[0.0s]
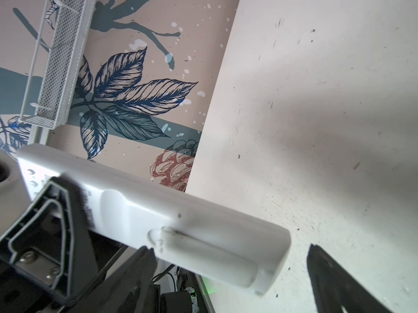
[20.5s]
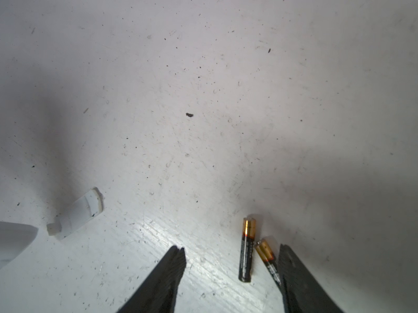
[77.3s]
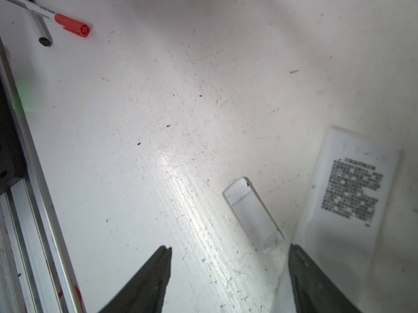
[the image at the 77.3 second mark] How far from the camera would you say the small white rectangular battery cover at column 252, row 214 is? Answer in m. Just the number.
0.150
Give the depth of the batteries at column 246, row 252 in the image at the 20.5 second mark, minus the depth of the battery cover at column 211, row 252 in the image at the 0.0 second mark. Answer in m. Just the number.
0.033
